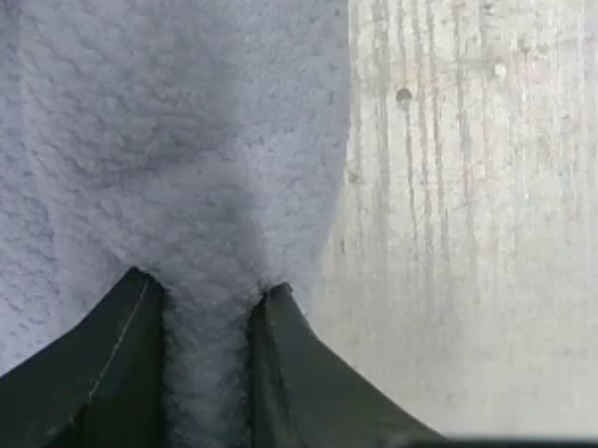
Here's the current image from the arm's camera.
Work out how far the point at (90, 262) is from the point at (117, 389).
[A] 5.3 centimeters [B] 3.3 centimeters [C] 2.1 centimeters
A
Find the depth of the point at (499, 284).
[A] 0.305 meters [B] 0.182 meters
B
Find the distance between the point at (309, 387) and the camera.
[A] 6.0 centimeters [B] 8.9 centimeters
B
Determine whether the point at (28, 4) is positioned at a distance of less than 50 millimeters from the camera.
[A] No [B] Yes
A
